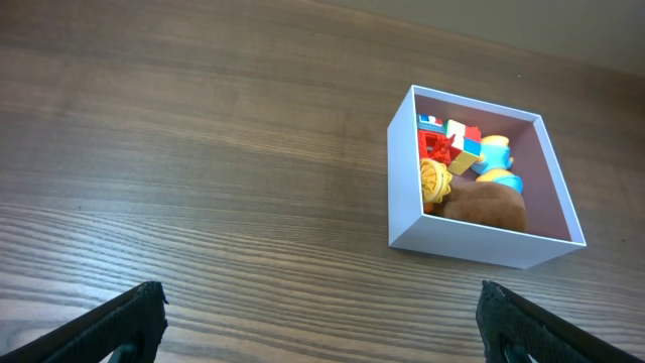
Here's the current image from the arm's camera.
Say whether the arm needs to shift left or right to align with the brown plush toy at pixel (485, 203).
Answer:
Right
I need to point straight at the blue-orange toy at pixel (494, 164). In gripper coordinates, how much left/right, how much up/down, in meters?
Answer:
Right by 0.237 meters, down by 0.105 meters
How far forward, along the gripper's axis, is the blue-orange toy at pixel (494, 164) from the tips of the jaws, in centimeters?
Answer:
Approximately 34.8 centimeters
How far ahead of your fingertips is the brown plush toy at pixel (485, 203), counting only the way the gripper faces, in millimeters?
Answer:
Approximately 246 millimeters
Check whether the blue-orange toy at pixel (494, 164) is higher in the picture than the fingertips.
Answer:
Yes
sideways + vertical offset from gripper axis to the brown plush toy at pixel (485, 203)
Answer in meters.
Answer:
Right by 0.181 meters, down by 0.109 meters
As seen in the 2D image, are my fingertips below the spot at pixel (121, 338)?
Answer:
No
